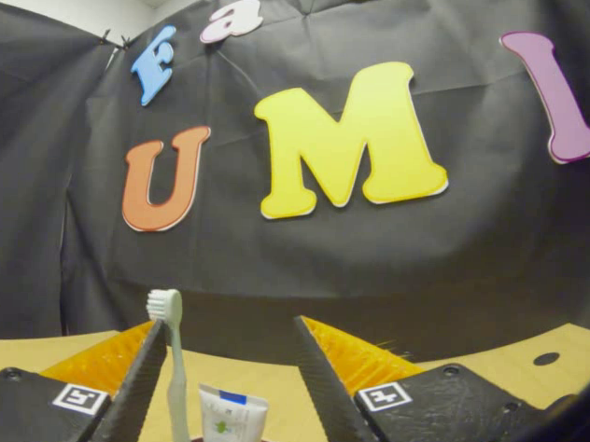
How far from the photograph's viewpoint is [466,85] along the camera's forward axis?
506 millimetres

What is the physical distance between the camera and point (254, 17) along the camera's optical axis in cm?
78.2

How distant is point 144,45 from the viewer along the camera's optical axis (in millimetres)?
1015

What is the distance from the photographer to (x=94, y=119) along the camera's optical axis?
943 mm

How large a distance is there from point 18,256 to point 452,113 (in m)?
1.31

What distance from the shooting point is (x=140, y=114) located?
902 mm

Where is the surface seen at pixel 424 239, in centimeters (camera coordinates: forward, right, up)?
(50.6, 23.5, -4.2)

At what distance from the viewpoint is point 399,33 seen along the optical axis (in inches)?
23.45

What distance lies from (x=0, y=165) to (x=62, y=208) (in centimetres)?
31.7

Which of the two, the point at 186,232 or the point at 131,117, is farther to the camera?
the point at 131,117

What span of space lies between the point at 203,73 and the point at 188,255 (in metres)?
0.65

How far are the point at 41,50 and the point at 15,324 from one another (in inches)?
51.77

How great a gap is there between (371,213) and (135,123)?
868 mm

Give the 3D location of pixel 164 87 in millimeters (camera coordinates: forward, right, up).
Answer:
(883, -445, 536)

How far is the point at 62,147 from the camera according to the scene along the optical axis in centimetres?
88.1

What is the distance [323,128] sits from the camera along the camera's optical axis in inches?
25.26

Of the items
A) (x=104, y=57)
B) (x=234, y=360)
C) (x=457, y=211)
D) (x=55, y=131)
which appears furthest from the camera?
(x=104, y=57)

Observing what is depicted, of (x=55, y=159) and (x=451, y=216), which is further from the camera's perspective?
(x=55, y=159)

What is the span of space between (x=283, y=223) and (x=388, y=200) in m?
0.22

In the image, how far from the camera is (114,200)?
0.82m

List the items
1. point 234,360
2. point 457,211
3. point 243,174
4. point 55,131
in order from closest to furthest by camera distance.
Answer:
1. point 457,211
2. point 234,360
3. point 243,174
4. point 55,131

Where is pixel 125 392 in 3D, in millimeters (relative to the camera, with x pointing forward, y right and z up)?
(73, -51, -69)

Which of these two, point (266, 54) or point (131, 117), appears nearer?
point (266, 54)
